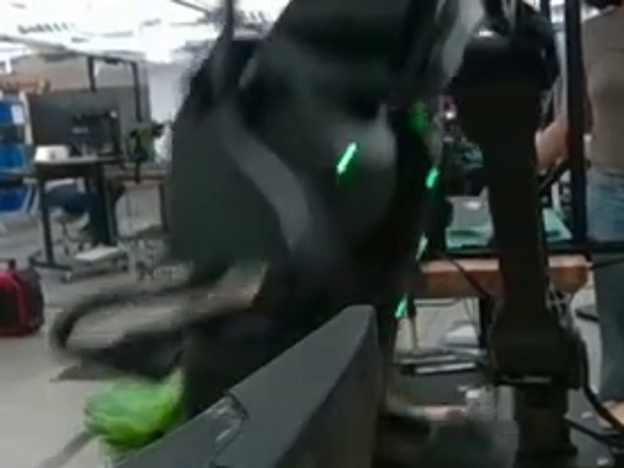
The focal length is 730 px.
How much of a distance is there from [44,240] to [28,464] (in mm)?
2816

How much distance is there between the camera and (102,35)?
562.8 centimetres

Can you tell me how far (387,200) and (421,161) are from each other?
0.85 inches

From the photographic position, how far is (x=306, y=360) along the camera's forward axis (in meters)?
0.09

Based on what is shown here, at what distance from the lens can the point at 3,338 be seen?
4933 millimetres

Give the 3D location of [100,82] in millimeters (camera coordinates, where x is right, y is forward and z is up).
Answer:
(-1468, 5644, 1095)

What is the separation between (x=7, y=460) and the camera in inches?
121.81

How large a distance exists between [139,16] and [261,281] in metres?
5.72

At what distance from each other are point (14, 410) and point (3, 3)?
3.08 m

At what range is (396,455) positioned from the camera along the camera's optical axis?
0.33 meters

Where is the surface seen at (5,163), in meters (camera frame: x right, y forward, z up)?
(-2.080, 5.637, 0.498)

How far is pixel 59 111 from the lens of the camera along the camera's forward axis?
560.4 cm

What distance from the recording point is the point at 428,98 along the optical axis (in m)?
0.28

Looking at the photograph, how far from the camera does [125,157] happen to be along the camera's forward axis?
5.59m

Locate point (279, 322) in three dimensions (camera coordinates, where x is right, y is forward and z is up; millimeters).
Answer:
(-9, 251, -29)

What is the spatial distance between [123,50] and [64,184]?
1041 millimetres

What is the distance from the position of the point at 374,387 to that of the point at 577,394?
2.261 feet

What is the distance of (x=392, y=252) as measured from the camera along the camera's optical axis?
26.6cm
